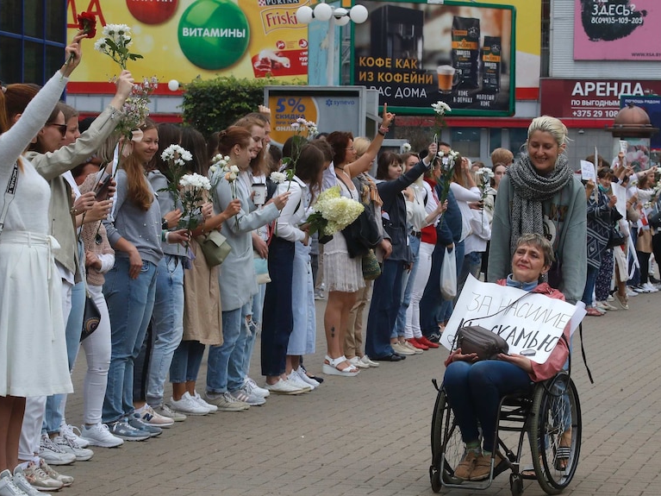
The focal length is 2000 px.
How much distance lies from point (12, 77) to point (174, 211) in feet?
70.7

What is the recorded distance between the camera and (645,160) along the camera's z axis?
165 feet

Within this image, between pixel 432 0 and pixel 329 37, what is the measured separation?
78.9 feet

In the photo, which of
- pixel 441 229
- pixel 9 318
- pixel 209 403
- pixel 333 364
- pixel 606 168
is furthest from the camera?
pixel 606 168

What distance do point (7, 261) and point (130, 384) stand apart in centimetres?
367

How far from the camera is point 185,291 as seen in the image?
14.2 meters

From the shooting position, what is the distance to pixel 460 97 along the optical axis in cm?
6592

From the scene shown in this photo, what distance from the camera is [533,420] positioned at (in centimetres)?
1016

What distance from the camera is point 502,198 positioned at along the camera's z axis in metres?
11.7

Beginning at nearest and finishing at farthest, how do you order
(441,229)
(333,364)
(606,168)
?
(333,364) < (441,229) < (606,168)

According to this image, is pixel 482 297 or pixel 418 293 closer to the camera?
pixel 482 297

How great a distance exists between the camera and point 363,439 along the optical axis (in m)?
13.4

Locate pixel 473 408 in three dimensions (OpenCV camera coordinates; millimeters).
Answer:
(746, 836, 10420)

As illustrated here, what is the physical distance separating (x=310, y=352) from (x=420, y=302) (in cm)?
543

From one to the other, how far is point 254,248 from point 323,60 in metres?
33.4

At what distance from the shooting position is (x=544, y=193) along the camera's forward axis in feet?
37.3

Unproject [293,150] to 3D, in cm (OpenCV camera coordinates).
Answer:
(-31, -81, 1657)

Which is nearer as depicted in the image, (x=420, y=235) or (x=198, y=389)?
(x=198, y=389)

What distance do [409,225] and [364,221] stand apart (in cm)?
319

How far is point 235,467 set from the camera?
38.7ft

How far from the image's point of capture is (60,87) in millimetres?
9386

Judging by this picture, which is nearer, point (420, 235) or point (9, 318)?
point (9, 318)

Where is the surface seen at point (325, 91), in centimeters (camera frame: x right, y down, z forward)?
(-7, -214, 2730)
